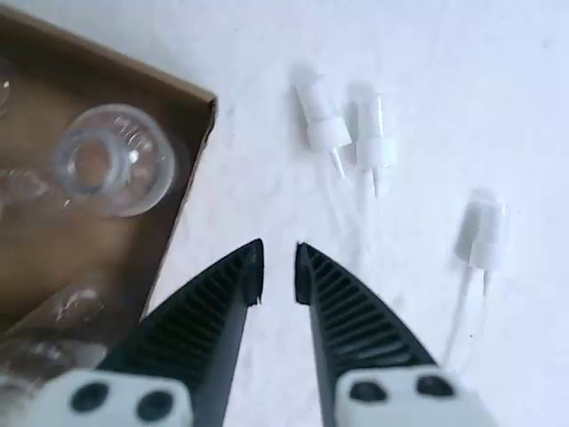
1. i need the depth for the spot at pixel [494, 346]
Options: 10.9 inches | 5.4 inches | 2.7 inches
10.9 inches
2. Measure how much further back the spot at pixel [405, 168] is relative to the box near [192, 177].
Options: 2.9 inches | 1.6 inches
1.6 inches
3. i need the depth for the table near [498, 90]
Options: 10.6 inches | 7.2 inches
10.6 inches
4. Distance of the spot at pixel [228, 207] from the lens?
Options: 9.8 inches | 27.1 inches | 16.3 inches | 5.9 inches
9.8 inches
5. Under 5.8 inches from the camera, the spot at pixel [548, 54]?
Options: Yes | No
No
